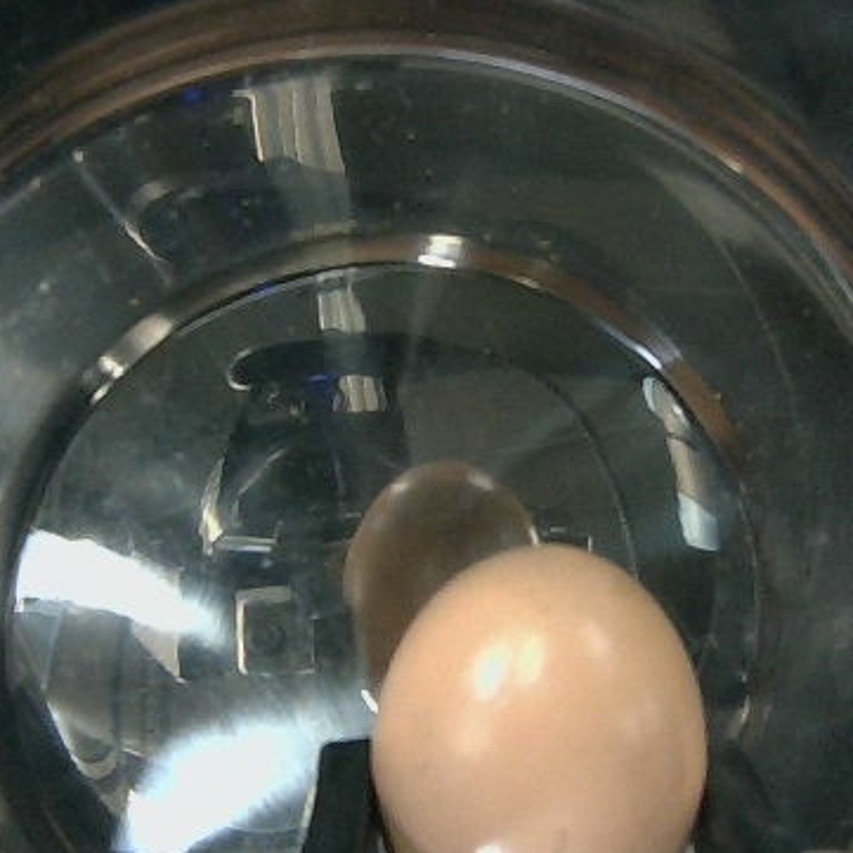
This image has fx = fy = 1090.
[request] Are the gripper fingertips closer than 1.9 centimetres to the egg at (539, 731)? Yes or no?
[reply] no
